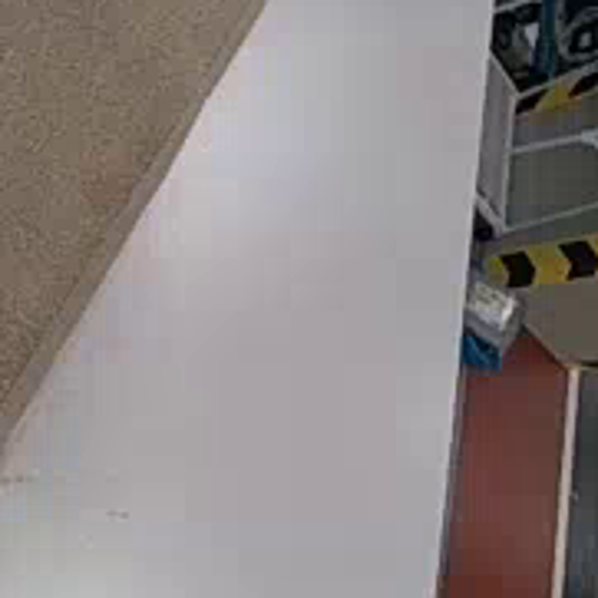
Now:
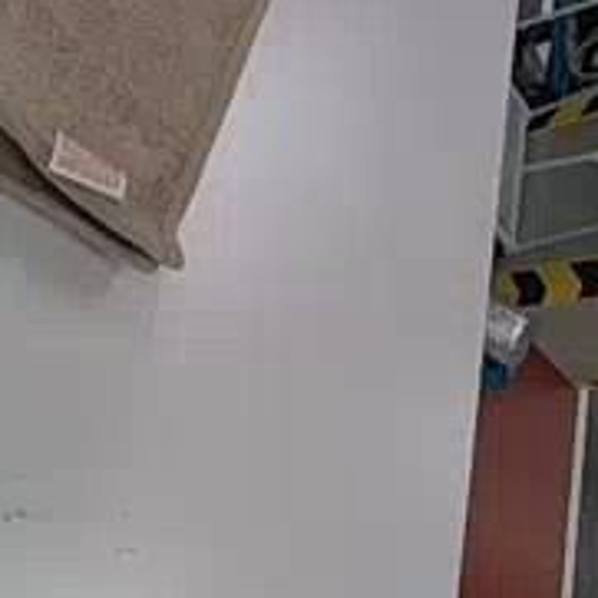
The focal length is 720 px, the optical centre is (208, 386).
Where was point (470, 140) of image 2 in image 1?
[446, 124]
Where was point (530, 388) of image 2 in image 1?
[520, 369]
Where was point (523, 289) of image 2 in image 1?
[513, 270]
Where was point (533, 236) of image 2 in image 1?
[522, 217]
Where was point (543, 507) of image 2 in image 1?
[534, 486]
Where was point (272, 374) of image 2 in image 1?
[249, 354]
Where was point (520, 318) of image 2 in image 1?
[510, 300]
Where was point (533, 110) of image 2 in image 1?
[521, 92]
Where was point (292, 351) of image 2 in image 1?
[268, 332]
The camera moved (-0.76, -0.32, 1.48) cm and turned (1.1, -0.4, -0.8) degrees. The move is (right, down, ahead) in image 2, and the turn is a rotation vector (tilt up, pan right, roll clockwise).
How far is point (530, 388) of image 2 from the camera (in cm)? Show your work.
In image 1: (520, 369)
Lens distortion: small
Without the rotation = (520, 369) rotated by (-1.1, 0.4, 0.8) degrees = (526, 387)
Parallax in x = 526 - 530 = -4 px, too small to triangulate
Estimated depth ≈ 253.3 cm
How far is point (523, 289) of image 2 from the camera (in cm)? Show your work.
In image 1: (513, 270)
Lens distortion: small
Without the rotation = (513, 270) rotated by (-1.1, 0.4, 0.8) degrees = (520, 288)
Parallax in x = 520 - 523 = -3 px, too small to triangulate
Estimated depth ≈ 228.8 cm
